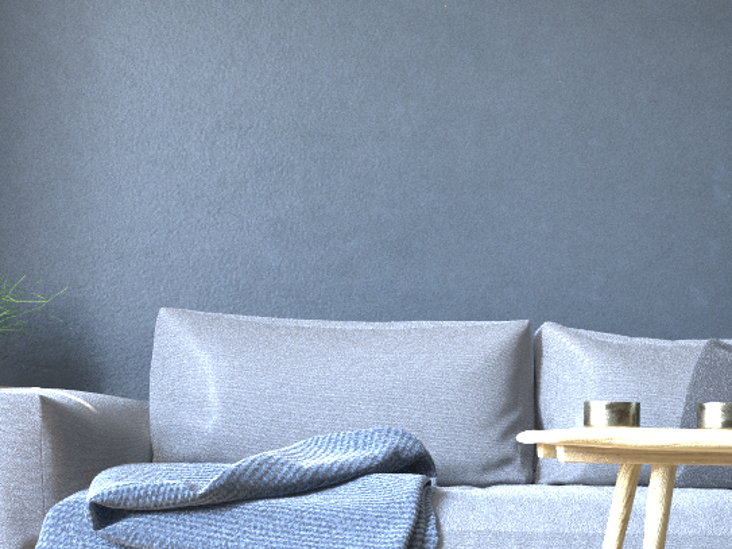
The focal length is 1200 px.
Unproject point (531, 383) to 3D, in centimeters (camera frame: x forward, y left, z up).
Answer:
(274, -38, -25)

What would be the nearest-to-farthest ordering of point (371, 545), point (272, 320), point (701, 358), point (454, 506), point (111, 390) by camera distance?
point (371, 545), point (454, 506), point (701, 358), point (272, 320), point (111, 390)

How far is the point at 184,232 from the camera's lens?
3060 millimetres

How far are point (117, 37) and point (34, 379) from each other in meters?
0.89

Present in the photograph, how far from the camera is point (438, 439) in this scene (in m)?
2.59

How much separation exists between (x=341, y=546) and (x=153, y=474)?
1.39 ft

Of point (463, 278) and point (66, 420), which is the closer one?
point (66, 420)

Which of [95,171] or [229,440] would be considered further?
[95,171]

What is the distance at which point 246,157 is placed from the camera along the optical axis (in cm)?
308

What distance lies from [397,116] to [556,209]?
0.47 meters

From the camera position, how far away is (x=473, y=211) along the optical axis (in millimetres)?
3057

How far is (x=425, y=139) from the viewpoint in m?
3.08

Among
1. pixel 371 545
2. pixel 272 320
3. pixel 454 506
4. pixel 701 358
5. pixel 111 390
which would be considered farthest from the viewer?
pixel 111 390

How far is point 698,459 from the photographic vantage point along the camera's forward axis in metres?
1.30

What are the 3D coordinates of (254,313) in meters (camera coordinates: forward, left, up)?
(3.03, 0.28, -0.10)

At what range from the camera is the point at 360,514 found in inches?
80.7

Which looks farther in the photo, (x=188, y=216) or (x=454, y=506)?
(x=188, y=216)

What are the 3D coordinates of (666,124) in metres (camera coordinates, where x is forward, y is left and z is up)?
(3.08, -0.78, 0.39)

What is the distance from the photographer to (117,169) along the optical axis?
10.1 ft

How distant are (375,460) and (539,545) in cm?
37

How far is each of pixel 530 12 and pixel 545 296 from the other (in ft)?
2.43

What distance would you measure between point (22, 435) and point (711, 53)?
199 centimetres

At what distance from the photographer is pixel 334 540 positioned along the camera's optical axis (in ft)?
6.54
